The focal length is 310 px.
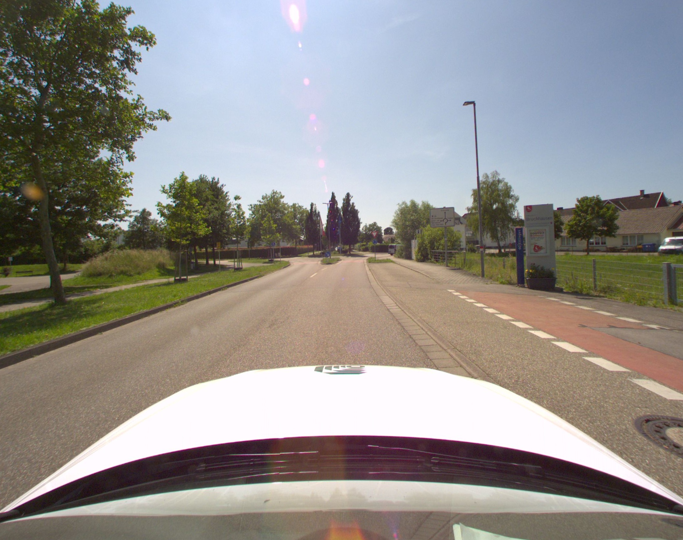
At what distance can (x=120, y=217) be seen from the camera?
74.9 feet

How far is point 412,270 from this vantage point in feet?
64.9

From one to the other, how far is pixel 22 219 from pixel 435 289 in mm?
23014

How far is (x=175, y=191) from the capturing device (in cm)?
1966

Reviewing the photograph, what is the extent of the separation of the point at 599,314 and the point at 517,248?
532 centimetres

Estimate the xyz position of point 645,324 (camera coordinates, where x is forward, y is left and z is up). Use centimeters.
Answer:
(653, -618, -107)

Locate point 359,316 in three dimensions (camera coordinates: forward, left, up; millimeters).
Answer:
(6975, -377, -1017)

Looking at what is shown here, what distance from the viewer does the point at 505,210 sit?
52893 millimetres

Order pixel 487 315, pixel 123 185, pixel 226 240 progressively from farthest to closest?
pixel 226 240, pixel 123 185, pixel 487 315

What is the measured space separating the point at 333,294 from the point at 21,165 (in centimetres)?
1144

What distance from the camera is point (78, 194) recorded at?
17011 millimetres

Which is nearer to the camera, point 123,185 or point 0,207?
point 123,185

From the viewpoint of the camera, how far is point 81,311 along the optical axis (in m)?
9.69

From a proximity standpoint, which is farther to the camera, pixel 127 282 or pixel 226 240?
pixel 226 240

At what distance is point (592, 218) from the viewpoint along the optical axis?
41.1 meters

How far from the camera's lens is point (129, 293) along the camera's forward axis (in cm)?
1406

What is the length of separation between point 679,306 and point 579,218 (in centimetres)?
4230

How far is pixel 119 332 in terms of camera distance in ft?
21.4

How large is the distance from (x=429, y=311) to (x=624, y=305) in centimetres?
577

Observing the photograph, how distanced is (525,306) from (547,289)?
4.40 metres

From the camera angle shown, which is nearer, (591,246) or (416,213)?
(416,213)

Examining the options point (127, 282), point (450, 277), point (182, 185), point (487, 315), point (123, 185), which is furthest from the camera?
point (127, 282)

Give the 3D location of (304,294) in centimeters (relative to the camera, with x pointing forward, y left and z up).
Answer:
(1067, 128, -81)
